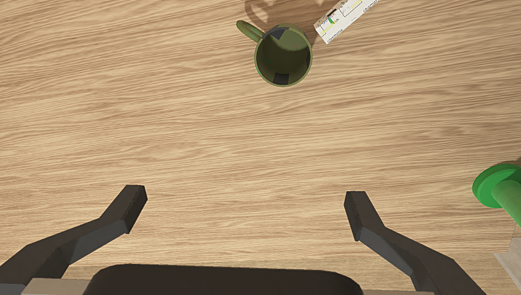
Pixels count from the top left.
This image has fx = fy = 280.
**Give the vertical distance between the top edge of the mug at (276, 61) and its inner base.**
Roughly 7.0 centimetres.

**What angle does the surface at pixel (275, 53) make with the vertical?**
Roughly 90°.

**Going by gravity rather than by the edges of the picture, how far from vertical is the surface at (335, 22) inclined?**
Roughly 90°.

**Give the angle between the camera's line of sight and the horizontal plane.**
Roughly 60°.

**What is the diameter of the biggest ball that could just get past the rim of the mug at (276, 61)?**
Roughly 7.6 centimetres.

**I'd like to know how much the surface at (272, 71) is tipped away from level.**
Roughly 87°.

